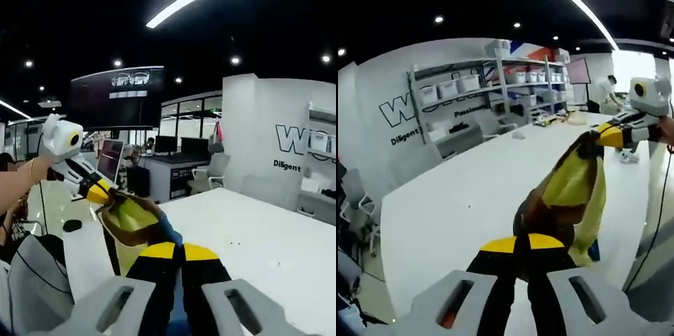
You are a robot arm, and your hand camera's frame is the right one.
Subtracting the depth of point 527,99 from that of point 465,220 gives -2.6m.
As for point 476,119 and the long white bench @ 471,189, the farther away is point 476,119.
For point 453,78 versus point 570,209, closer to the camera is point 570,209.
